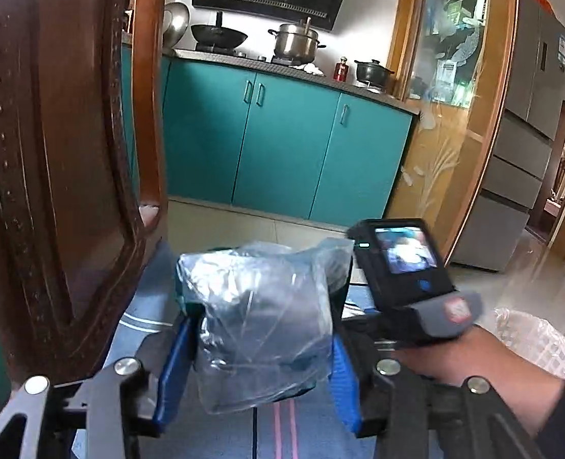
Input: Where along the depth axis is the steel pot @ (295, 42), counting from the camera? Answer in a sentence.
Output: The range from the camera to the steel pot @ (295, 42) is 148 centimeters.
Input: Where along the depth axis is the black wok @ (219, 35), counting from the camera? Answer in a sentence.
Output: The range from the camera to the black wok @ (219, 35) is 137 centimeters.
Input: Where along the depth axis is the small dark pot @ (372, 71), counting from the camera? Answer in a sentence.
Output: The range from the camera to the small dark pot @ (372, 71) is 171 centimeters.
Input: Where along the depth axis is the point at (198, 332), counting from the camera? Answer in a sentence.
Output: The range from the camera to the point at (198, 332) is 10 centimeters.
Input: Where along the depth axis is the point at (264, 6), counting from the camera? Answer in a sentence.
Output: The range from the camera to the point at (264, 6) is 153 centimeters.
